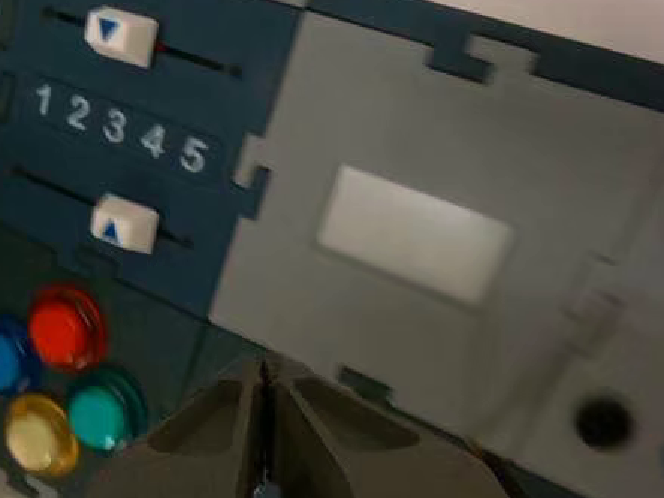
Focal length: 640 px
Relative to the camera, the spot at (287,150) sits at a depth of 0.19m.
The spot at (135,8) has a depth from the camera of 0.19m.
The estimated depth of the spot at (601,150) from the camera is 0.17m.
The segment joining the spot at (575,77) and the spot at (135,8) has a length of 0.13m.
